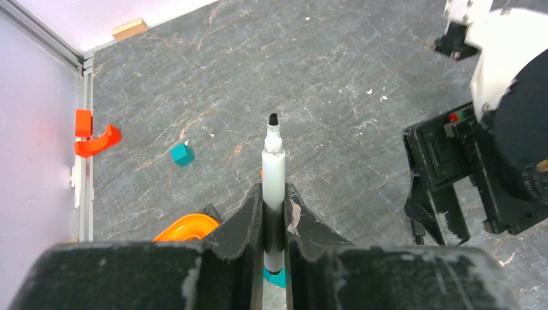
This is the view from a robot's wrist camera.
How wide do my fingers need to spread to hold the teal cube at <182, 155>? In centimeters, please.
3.4 centimeters.
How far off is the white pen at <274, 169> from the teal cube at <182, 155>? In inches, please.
14.2 inches.
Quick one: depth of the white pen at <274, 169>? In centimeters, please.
11.3 centimeters.
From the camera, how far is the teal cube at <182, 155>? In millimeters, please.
441 millimeters.
